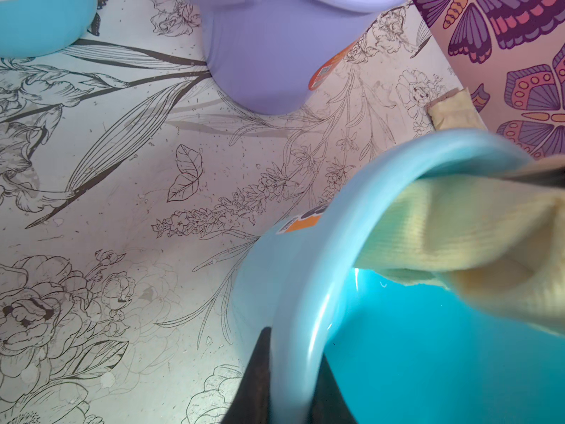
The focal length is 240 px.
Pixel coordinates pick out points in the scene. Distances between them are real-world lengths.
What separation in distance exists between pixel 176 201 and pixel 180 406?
18.8cm

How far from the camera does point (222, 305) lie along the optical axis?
0.260 m

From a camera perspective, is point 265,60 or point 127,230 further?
point 127,230

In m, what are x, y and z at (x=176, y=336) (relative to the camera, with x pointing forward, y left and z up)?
(0.241, 0.105, -0.115)

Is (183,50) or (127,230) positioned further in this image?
(183,50)

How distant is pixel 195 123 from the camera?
0.953 ft

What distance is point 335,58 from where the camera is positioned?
23.6cm

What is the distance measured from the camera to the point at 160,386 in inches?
9.05

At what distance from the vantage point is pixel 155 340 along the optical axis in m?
0.236

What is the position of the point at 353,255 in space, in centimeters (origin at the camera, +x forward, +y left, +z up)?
(7.1, -2.2, -1.2)

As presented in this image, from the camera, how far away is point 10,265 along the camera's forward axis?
0.215 metres

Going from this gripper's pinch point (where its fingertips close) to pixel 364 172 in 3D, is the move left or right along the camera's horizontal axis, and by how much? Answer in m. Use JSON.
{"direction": "right", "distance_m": 0.025}

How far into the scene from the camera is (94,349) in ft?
0.725

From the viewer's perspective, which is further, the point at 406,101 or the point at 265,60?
the point at 406,101

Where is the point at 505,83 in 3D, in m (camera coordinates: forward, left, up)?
(0.462, -0.453, 0.245)

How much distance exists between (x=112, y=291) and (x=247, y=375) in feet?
0.740

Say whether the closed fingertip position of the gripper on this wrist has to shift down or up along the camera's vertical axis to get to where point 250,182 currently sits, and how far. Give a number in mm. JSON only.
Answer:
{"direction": "up", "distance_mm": 83}

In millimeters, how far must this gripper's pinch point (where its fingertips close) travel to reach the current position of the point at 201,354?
191

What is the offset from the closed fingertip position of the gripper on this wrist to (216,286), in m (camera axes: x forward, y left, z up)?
(0.166, 0.074, -0.026)

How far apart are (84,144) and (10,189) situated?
7.0cm

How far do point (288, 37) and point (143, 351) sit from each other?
295 mm

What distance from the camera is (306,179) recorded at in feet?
1.059

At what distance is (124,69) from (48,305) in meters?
0.241

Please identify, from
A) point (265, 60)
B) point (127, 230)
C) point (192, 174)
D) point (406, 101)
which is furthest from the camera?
point (406, 101)

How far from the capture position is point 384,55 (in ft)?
1.399

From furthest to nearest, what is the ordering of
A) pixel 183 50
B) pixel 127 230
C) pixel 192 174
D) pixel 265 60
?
pixel 183 50 → pixel 192 174 → pixel 127 230 → pixel 265 60

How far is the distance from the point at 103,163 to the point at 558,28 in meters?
0.702
